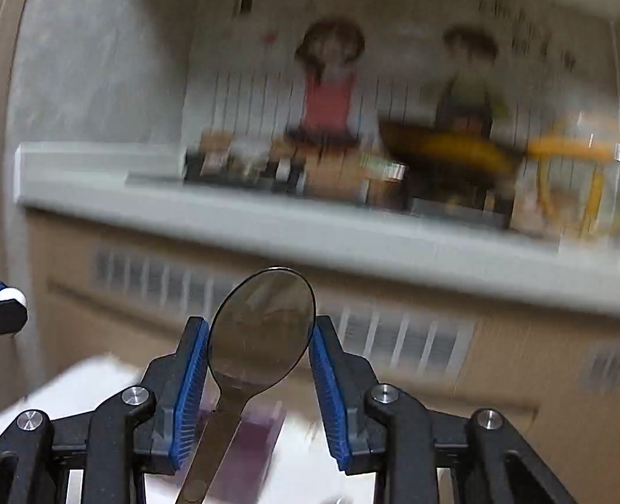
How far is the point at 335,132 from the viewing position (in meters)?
0.943

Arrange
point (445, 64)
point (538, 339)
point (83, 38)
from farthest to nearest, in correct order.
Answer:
point (445, 64) > point (83, 38) > point (538, 339)

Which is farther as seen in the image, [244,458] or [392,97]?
[392,97]

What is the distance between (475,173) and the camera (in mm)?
563

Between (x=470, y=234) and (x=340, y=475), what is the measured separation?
1.124 ft

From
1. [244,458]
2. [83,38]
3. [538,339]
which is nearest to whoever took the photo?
[244,458]

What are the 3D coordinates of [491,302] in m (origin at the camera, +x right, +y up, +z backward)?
(0.223, -0.063, -0.400)

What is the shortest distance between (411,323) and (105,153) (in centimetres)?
74.4

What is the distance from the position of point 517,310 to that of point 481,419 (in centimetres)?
38.8

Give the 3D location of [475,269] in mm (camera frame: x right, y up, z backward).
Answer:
(185, -22, -372)

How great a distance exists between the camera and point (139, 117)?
2.723ft

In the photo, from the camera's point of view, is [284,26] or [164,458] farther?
[284,26]

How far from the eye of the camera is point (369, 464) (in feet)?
0.240

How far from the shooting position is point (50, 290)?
578 mm

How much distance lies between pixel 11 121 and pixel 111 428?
68.7 centimetres

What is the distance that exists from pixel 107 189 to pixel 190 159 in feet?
0.791

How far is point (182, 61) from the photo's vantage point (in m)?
0.948

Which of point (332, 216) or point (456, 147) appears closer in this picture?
point (332, 216)

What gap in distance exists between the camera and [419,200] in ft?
1.980

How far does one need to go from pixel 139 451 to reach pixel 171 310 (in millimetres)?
472

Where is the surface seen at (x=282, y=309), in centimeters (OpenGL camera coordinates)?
(-0.9, -1.9, -11.8)

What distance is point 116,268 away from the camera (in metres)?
0.516

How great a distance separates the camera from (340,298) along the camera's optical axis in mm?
442
